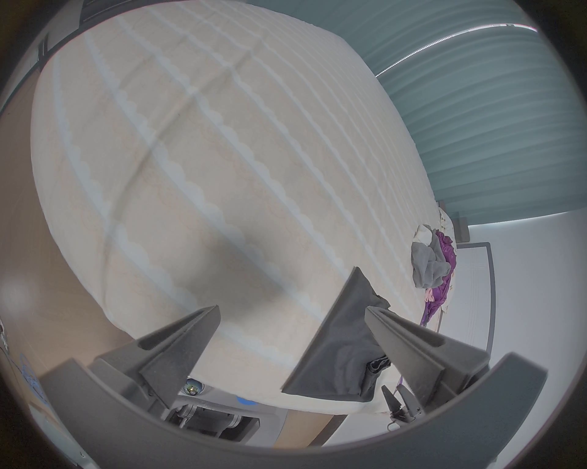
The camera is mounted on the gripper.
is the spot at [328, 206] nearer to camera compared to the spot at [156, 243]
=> Nope
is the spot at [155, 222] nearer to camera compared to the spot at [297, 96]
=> Yep
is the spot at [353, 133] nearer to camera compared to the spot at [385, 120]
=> Yep
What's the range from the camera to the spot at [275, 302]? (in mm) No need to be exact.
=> Approx. 171mm
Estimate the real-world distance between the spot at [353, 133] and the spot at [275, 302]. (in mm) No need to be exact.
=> Approx. 377mm
